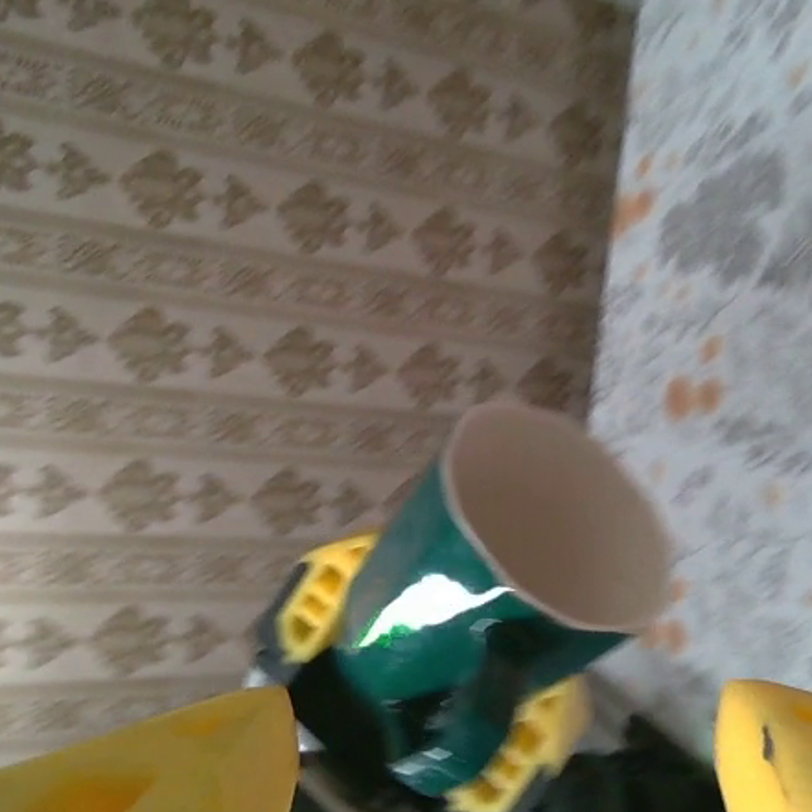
Am I, at my fingertips, closer than 200 mm to the dark green mug?
Yes.
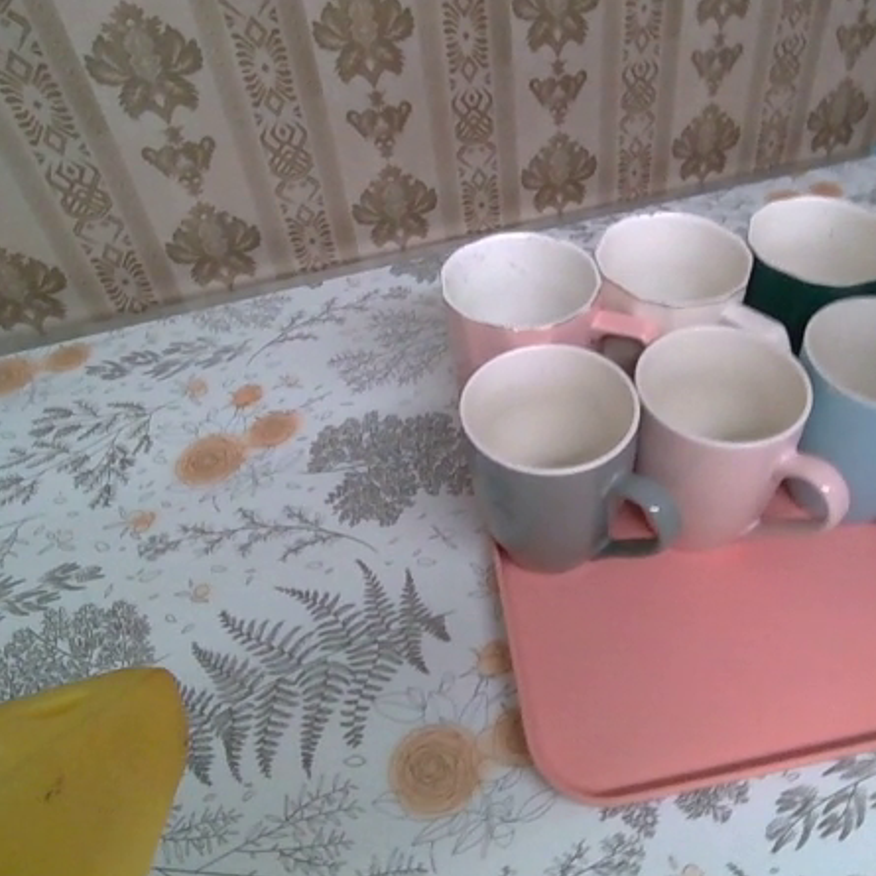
Am I, at my fingertips, closer than 700 mm to the pink tray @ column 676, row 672?
Yes.
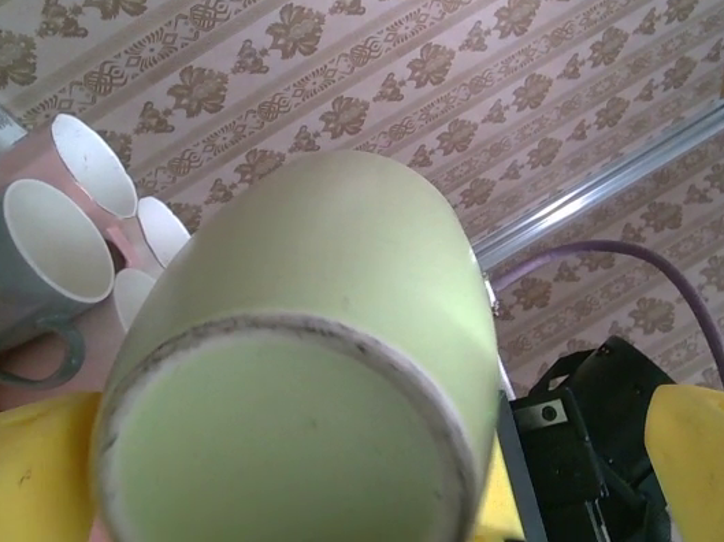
Am I, at my fingertips, closer than 9.2 mm to the green mug @ column 300, row 396?
No.
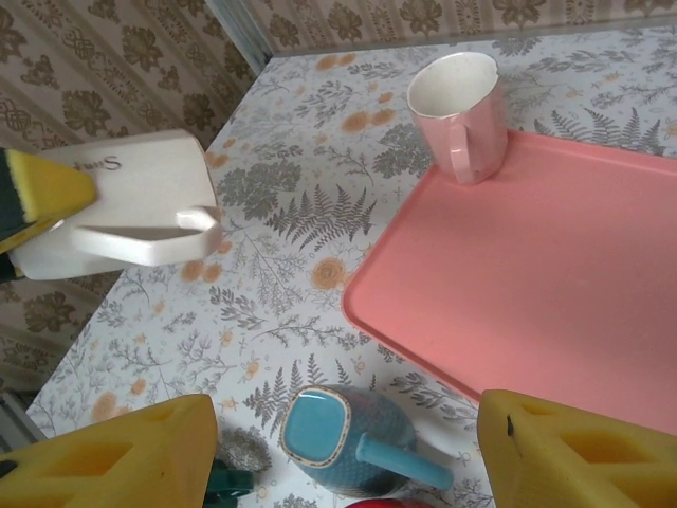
Am I, at my fingertips, closer than 400 mm to the lighter teal handle?
Yes.
